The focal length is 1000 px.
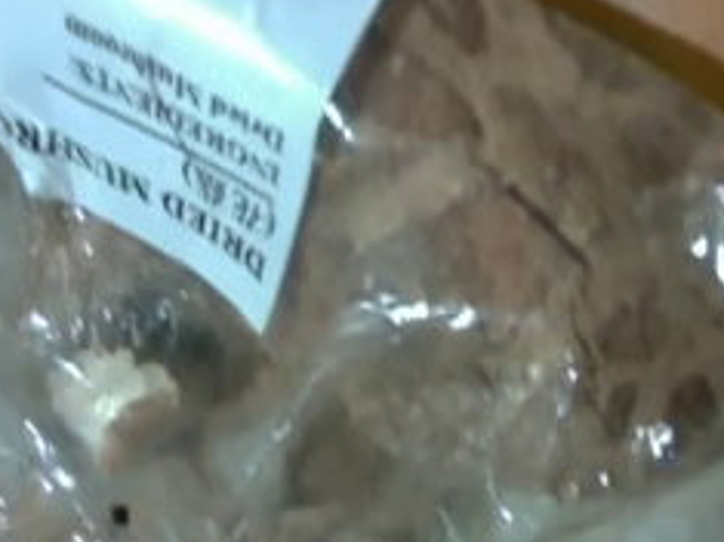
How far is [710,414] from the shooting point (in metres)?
0.100

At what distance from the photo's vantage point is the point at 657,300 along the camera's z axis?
0.326 ft

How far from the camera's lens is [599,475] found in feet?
0.348

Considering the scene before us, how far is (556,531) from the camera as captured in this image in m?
0.109

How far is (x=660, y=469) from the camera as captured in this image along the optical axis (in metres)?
0.103
